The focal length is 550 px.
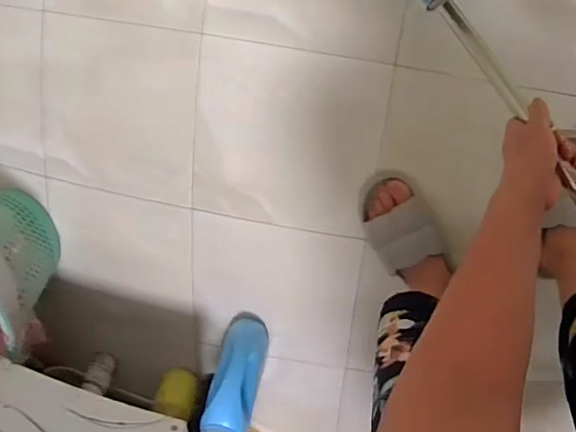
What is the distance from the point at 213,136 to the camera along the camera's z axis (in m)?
0.898

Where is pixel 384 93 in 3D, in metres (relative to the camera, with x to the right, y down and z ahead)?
(0.149, -0.189, 0.822)

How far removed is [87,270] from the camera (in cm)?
106.3

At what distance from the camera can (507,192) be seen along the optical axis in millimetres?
448

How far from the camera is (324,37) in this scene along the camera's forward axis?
2.608ft

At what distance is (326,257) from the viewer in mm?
967

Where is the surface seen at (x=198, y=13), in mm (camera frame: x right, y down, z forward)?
(-149, -301, 800)

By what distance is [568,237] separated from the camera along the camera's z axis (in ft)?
2.530

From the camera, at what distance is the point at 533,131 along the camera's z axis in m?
0.494

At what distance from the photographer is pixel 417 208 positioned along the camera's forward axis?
872 mm

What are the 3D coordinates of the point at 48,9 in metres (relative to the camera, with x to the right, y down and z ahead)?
(-0.433, -0.319, 0.832)

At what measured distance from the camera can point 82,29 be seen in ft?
2.763
